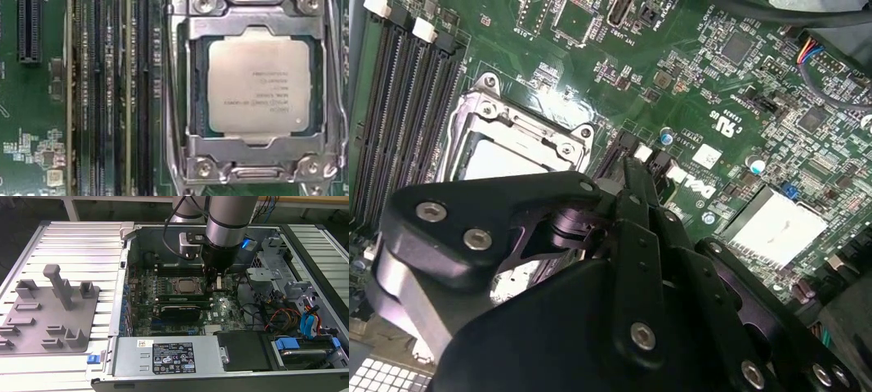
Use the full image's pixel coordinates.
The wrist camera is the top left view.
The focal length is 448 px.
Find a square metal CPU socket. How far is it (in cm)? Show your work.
Position in the image: (254, 86)
Edge pixels: (166, 82), (341, 82)
Span in the image = 341 - 166 = 175 px
True span ≈ 7.5 cm
Depth = focal length × true span / span in the image = 448 × 7.5 / 175 = 19.2 cm
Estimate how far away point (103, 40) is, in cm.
18.9
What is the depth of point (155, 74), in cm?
19.0
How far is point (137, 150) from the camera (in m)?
0.19
